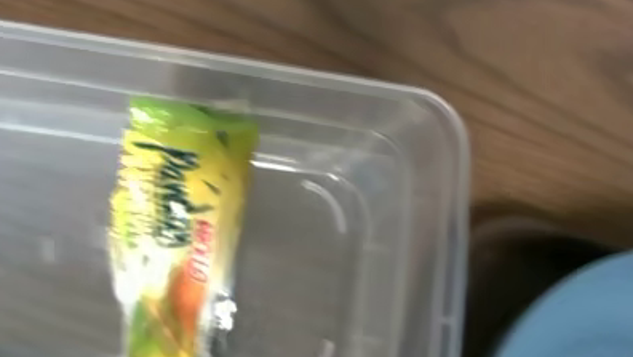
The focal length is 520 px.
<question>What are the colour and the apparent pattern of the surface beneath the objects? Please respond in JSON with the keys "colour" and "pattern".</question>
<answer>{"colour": "brown", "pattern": "wood grain"}</answer>
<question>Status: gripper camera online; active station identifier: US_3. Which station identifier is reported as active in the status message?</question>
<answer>The active station identifier is US_3.</answer>
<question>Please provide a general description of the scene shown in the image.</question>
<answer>A yellow and green wrapper with dark and red lettering lies inside a clear plastic container. The container rests on a brown surface with a wood-grain pattern. A rounded blue object is partly visible in the lower right corner, and the image is somewhat blurred.</answer>
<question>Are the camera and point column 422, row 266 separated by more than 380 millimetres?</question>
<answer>No</answer>
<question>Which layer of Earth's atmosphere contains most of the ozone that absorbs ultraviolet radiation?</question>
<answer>The stratosphere contains most of the ozone that absorbs ultraviolet radiation.</answer>
